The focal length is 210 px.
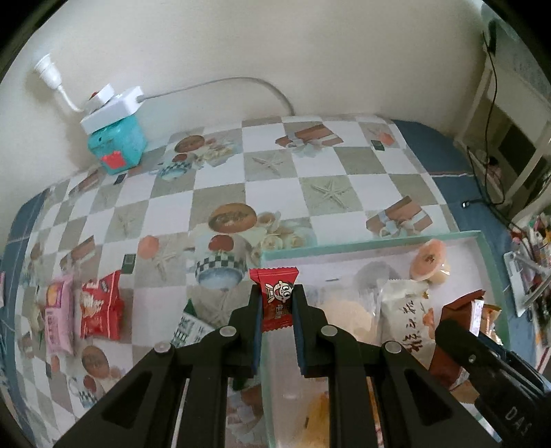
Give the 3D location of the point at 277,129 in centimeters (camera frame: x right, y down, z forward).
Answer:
(0.4, -17.1, 30.6)

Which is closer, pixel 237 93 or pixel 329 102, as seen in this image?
pixel 237 93

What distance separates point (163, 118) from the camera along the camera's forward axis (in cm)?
29.0

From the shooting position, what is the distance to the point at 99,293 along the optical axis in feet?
0.486

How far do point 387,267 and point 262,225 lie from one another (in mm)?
138

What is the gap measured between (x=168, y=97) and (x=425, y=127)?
0.532 meters

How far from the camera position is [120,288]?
0.608ft

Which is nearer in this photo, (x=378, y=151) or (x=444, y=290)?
(x=444, y=290)

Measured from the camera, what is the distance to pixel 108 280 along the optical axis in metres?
0.160

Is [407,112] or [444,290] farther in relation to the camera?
[407,112]

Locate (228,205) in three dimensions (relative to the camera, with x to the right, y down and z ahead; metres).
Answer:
(-0.053, -0.036, 0.236)

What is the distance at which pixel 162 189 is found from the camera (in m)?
0.254

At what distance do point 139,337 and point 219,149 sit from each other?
0.880 ft

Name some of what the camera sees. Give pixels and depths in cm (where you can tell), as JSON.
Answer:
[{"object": "pink bag", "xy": [59, 317]}, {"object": "white power strip", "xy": [113, 111], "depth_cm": 19.2}, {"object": "green-edged tray", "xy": [372, 243], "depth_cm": 18.1}, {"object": "white packet", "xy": [406, 317], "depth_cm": 14.9}, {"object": "green-and-white packet", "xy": [188, 329], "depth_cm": 14.8}, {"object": "small red candy packet", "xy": [276, 298], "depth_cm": 11.4}]

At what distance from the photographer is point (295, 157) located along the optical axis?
275 millimetres

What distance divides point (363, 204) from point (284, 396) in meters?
0.217

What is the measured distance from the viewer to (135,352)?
153mm

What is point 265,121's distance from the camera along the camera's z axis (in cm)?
31.6
